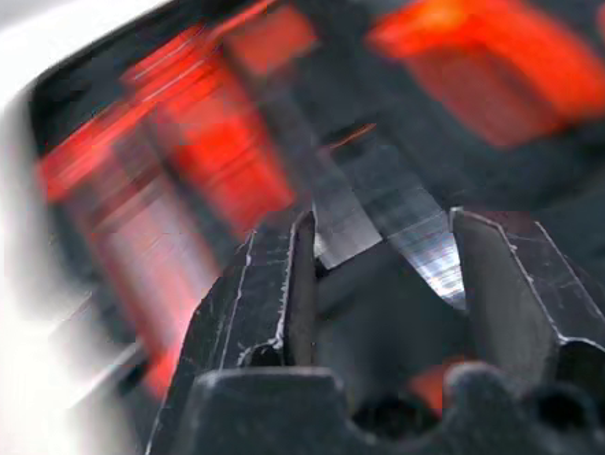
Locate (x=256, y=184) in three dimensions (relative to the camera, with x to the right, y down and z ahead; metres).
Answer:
(-0.017, -0.016, 0.203)

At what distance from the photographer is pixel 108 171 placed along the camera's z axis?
0.219 m

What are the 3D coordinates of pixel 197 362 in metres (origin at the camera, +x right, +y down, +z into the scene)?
(-0.012, 0.016, 0.064)

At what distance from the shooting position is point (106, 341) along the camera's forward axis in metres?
0.193

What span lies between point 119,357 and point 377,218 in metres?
0.099

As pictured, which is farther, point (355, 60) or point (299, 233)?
point (355, 60)

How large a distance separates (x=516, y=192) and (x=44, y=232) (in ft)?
0.577

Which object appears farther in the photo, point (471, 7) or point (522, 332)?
point (471, 7)

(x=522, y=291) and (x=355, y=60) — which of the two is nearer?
(x=522, y=291)

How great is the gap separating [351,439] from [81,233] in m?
0.177

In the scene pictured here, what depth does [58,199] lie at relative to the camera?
0.219m

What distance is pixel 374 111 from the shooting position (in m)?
0.203

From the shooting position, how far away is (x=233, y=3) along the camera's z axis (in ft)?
0.785

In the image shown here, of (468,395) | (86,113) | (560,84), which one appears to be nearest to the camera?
(468,395)

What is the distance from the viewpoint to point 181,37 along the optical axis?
23.7 cm

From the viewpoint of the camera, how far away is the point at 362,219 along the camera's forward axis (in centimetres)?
18.6

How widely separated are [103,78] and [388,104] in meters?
0.123

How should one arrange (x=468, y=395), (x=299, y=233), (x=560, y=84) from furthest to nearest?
(x=560, y=84) → (x=299, y=233) → (x=468, y=395)

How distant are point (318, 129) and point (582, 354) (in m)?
0.155

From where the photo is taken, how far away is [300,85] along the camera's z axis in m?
0.215

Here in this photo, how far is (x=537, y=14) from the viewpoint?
0.663 ft

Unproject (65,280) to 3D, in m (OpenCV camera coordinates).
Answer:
(-0.087, 0.019, 0.206)
